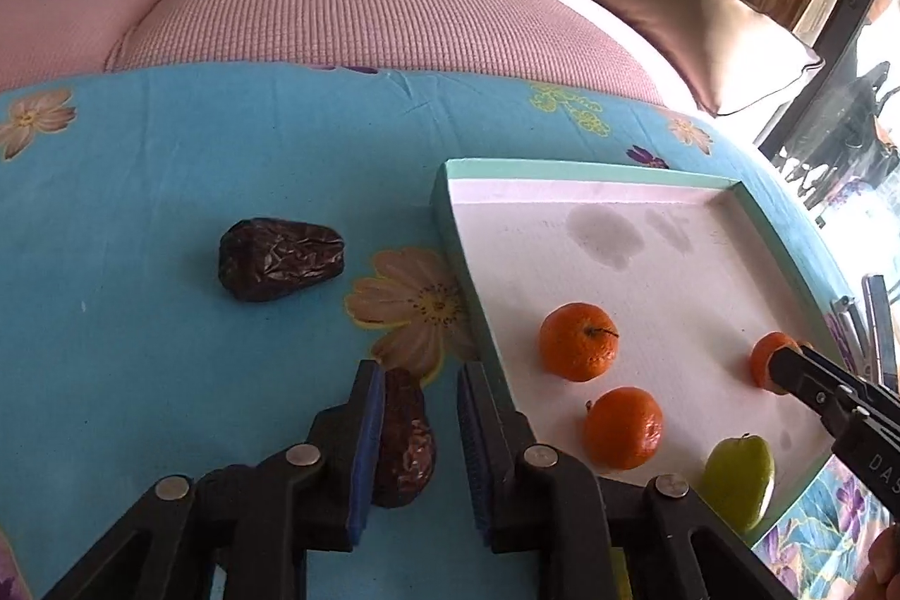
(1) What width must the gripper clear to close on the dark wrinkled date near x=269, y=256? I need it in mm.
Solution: Maybe 33 mm.
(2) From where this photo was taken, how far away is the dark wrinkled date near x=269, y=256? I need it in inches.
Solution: That's 6.6 in.
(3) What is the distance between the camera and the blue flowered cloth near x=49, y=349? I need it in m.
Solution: 0.138 m.
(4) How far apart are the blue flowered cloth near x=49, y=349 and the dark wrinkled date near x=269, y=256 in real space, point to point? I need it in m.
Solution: About 0.115 m, straight-line.
